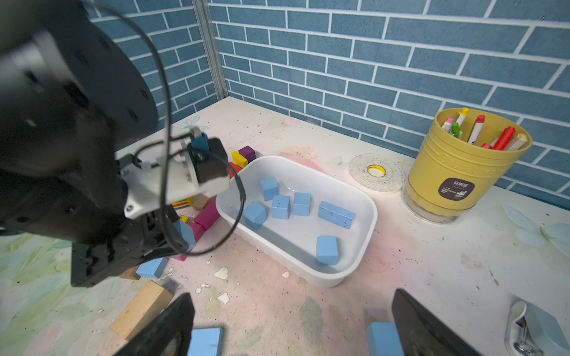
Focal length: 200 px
Tell me whether the light blue building block @ (331, 213) is left or right of the end effector.

right

How far apart are the jaw tips and the white plastic oblong tray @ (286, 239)? (Unit: mm) A rough figure will do.

263 millimetres

Are the gripper fingertips closer than 300 millimetres to the blue cube @ (327, 249)? Reply YES or NO.

YES

fingertips—the tape roll distance? (Unit: mm) A rough figure will do.

444 millimetres

Along the approach axis only, how far from the fingertips to the light blue building block @ (331, 213)? (Unit: mm) A rough figure will do.

240 millimetres

